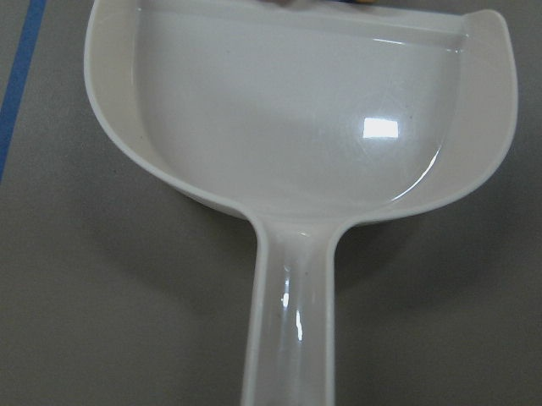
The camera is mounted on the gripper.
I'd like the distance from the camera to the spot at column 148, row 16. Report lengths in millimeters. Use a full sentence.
The distance between the lens and the spot at column 148, row 16 is 249 millimeters.

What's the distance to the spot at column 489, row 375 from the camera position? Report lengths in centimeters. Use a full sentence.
In camera coordinates, the spot at column 489, row 375 has a depth of 21.3 centimeters.

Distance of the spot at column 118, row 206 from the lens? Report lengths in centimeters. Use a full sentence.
The estimated depth of the spot at column 118, row 206 from the camera is 22.1 centimeters.

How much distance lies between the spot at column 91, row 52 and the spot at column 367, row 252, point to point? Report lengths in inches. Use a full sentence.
Measured in 3D, the distance from the spot at column 91, row 52 to the spot at column 367, row 252 is 7.0 inches.

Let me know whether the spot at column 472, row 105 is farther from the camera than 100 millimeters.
yep

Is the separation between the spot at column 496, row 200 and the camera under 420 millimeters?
yep

